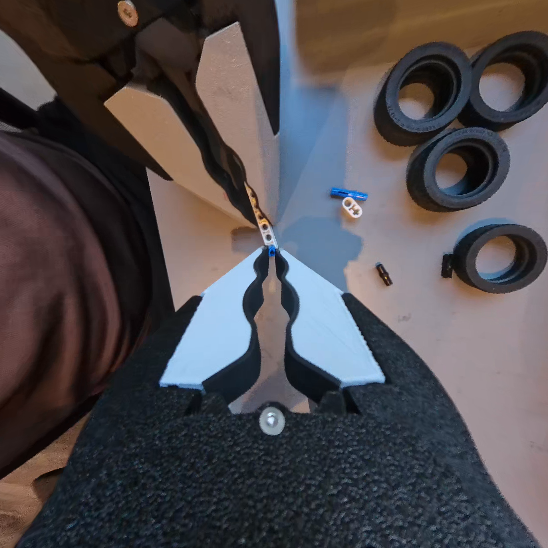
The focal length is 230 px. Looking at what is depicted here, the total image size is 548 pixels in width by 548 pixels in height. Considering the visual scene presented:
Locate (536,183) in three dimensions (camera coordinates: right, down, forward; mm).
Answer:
(158, -55, 139)

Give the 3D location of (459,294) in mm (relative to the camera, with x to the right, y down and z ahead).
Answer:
(128, 14, 159)

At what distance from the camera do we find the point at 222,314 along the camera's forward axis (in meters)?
0.086

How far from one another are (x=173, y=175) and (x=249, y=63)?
0.207 ft

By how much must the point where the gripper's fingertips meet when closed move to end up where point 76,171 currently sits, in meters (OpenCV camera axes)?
(-0.224, -0.102, 0.108)

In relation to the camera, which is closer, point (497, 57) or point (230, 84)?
point (230, 84)

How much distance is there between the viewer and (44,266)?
8.05 inches

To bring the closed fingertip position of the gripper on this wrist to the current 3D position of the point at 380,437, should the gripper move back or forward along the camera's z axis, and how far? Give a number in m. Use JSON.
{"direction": "back", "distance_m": 0.104}

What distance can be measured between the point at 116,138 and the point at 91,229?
0.175 metres

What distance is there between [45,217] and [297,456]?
0.286 m

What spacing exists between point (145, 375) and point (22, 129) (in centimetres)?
55.8

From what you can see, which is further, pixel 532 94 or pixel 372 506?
pixel 532 94

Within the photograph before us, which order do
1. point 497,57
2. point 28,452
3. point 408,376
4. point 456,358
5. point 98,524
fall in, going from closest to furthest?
point 98,524, point 408,376, point 497,57, point 456,358, point 28,452

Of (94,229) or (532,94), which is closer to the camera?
(532,94)

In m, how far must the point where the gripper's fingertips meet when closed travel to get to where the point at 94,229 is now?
0.213

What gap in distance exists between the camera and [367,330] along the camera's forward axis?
0.080 meters

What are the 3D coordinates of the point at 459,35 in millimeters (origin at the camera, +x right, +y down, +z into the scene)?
(106, -136, 131)

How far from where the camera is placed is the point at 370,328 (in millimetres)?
81

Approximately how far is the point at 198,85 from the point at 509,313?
8.87 inches

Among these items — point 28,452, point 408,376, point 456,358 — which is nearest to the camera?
point 408,376

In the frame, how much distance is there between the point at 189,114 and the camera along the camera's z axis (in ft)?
0.361

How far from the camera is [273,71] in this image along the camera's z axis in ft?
0.302

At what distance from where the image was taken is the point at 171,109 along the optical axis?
10.0cm

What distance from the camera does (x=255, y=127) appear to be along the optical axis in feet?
0.352

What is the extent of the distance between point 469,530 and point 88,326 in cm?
29.6

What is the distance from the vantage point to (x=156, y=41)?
0.093 m

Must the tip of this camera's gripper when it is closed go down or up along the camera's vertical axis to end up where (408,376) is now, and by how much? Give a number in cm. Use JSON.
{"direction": "down", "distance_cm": 4.3}
